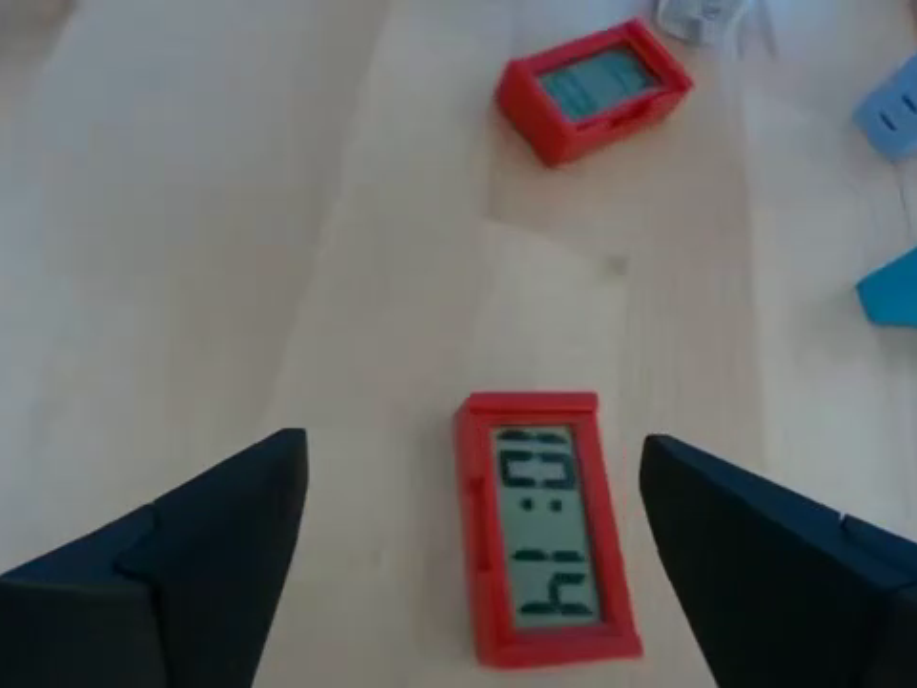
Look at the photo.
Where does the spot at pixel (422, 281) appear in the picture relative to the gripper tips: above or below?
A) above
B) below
A)
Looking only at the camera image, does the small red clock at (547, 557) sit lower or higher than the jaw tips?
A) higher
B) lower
B)
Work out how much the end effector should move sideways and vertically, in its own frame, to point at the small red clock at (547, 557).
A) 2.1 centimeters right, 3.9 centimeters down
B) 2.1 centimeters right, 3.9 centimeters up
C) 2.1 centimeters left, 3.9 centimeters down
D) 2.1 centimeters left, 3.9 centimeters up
A)
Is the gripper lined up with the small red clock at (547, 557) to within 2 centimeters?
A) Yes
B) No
B)
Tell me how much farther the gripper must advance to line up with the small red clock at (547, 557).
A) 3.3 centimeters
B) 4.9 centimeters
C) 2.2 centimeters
C)
